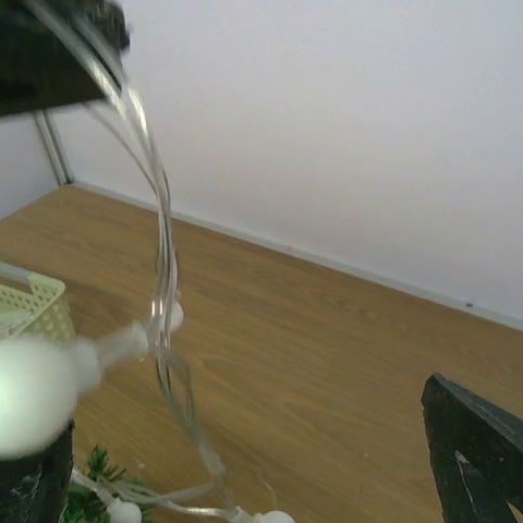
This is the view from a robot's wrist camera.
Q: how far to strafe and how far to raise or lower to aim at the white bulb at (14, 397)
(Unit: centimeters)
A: left by 3.1cm / up by 3.1cm
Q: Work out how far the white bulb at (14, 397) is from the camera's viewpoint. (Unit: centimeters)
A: around 5.6cm
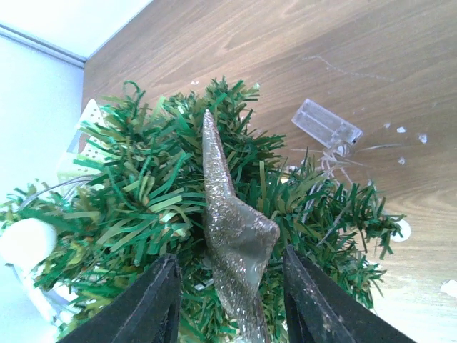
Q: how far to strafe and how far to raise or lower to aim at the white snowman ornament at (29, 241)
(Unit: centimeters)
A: left by 7.0cm / up by 0.8cm
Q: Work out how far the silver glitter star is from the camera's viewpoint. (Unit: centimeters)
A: around 9.2cm
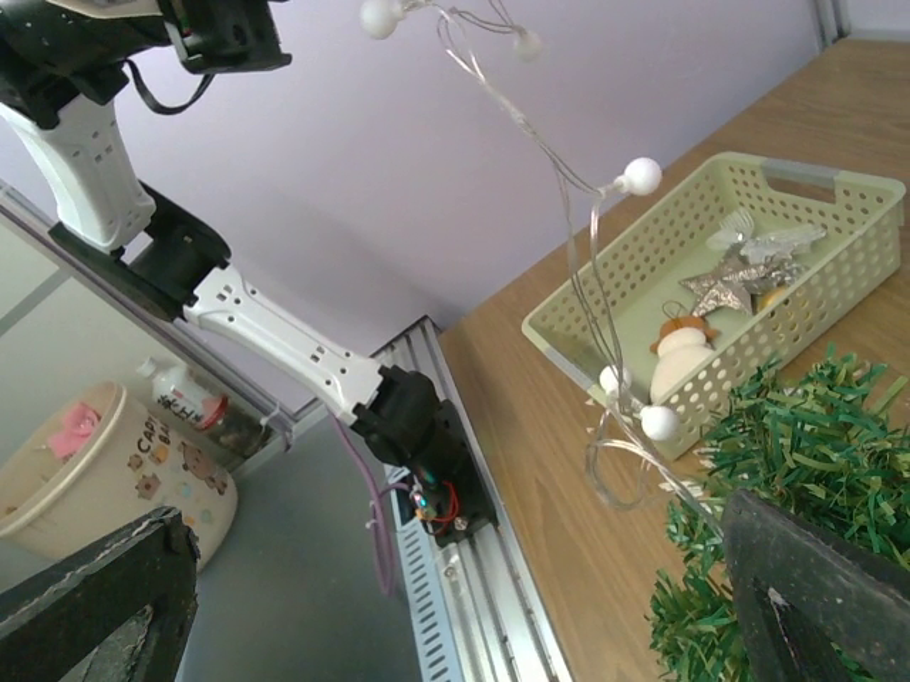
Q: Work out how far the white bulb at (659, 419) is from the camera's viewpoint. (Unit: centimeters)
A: around 43.7cm
